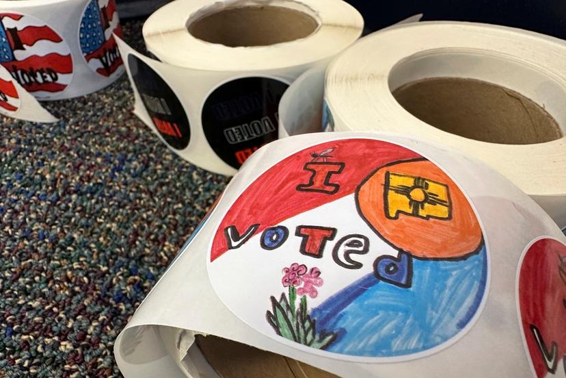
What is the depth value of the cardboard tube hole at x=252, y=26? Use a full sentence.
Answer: Relative to the camera, the cardboard tube hole at x=252, y=26 sits at a depth of 39.7 cm.
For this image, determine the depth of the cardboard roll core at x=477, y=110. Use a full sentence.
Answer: The depth at the cardboard roll core at x=477, y=110 is 32.6 cm.
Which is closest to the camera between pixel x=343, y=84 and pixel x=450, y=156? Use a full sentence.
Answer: Weighing pixel x=343, y=84 against pixel x=450, y=156 for camera distance, the nearer is pixel x=450, y=156.
